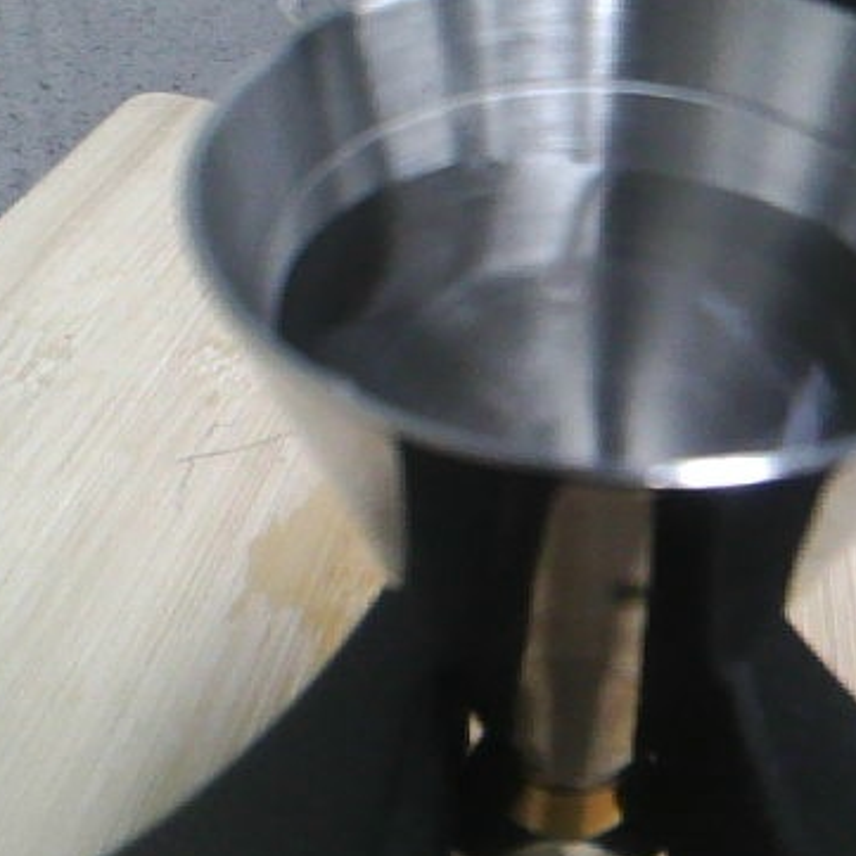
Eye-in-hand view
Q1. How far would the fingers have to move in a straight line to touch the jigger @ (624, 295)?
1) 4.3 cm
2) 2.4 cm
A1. 1

